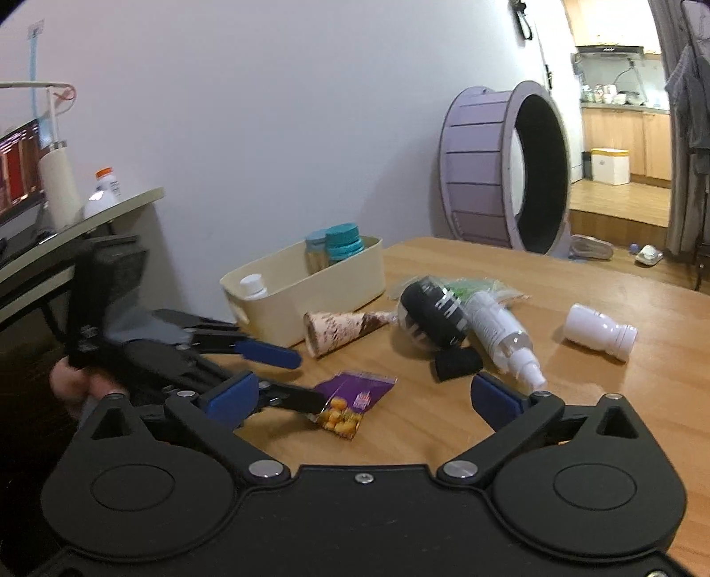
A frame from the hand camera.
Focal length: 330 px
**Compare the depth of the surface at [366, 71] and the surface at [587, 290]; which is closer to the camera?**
the surface at [587, 290]

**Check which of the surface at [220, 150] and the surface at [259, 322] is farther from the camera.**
the surface at [220, 150]

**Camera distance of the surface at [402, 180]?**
about 122.9 centimeters

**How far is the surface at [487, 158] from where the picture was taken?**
about 101.0 centimeters

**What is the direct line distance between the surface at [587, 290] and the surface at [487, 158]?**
about 82.4 centimeters

